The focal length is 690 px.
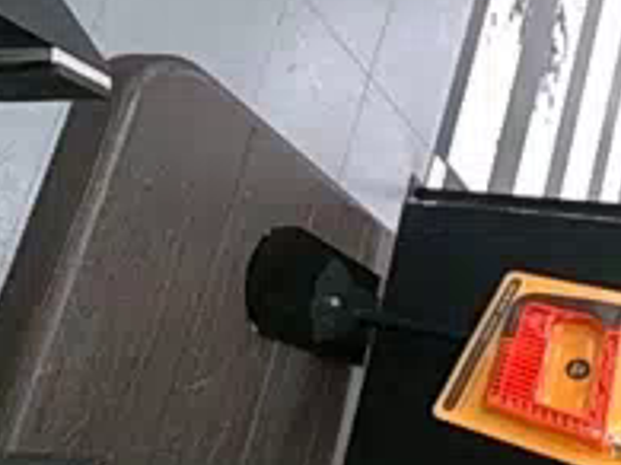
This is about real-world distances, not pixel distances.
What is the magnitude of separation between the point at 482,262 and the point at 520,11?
2.267m

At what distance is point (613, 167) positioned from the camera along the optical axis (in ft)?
12.099

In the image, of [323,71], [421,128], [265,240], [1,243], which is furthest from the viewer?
[421,128]

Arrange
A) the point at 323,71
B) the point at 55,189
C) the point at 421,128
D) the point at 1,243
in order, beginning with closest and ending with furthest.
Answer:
the point at 55,189 < the point at 1,243 < the point at 323,71 < the point at 421,128

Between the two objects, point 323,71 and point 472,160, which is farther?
point 472,160

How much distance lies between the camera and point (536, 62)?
8.905 ft

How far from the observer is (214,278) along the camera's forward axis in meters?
0.433

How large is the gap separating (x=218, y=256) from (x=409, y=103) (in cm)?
160.1

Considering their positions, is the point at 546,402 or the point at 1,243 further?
the point at 1,243

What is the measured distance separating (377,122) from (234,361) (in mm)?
1436

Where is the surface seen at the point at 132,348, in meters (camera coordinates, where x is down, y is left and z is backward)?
(0.063, 0.094, -0.384)

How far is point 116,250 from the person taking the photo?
373 millimetres

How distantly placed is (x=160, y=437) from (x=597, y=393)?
0.250 metres

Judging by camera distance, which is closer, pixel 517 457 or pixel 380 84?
pixel 517 457

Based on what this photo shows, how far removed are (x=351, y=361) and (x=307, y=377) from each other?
0.058m

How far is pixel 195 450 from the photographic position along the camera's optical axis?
1.403 feet

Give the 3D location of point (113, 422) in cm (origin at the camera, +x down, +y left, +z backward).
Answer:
(10.1, 10.3, -37.7)

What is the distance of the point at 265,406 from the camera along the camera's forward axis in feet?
1.584

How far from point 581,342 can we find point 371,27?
1.490m

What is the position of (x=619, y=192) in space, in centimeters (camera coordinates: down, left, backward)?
(-23.8, -179.8, -383.2)

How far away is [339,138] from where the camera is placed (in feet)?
5.570

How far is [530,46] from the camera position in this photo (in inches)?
103.82

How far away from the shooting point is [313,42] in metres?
1.587
